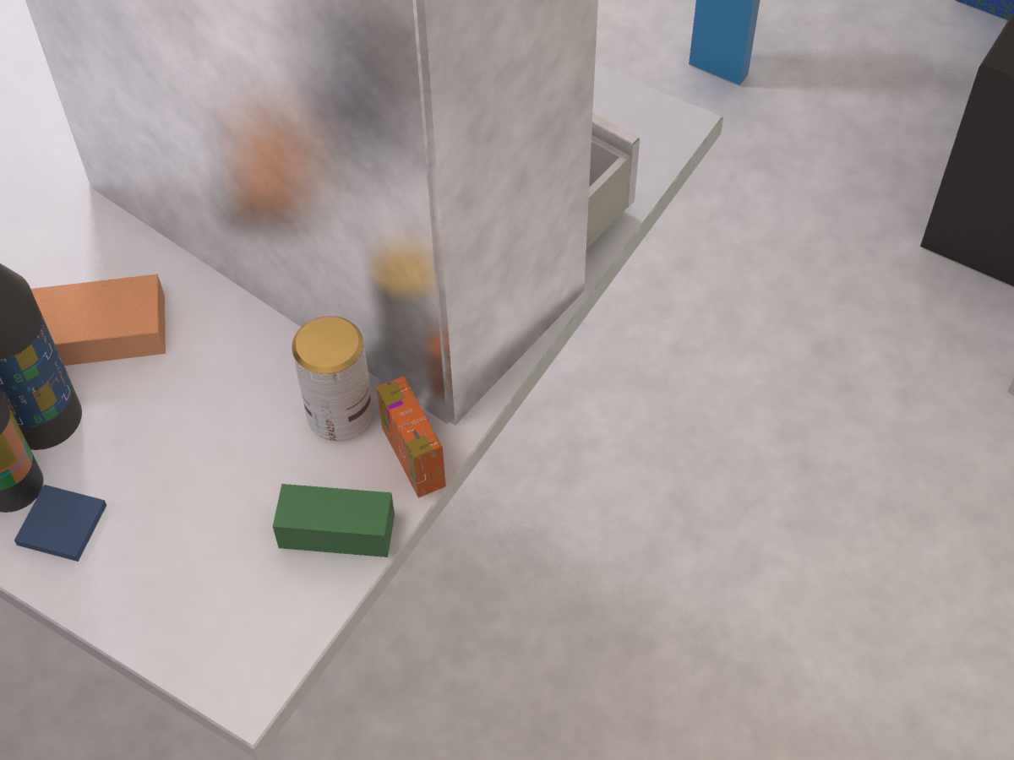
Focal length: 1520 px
What's the z-distance of the block at (334, 520) from the camera?
a) 1.39 m
b) 0.63 m
c) 0.29 m
d) 0.13 m
a
How far back from the lens is the tile at (61, 523)?
a) 0.65 m
b) 1.42 m
b
Find the distance between the spot at (52, 74) and the camera.
a) 0.79 m
b) 1.54 m
b
please estimate depth for the can at (333, 377)
a) 0.21 m
b) 0.75 m
c) 0.40 m
d) 1.39 m
d
The spot at (551, 268) is how far from the camera?
a) 1.48 m
b) 2.92 m
a
From where this photo was taken, how far away is the box at (105, 318)?
a) 5.13 m
b) 9.41 m
c) 2.80 m
d) 1.53 m
d
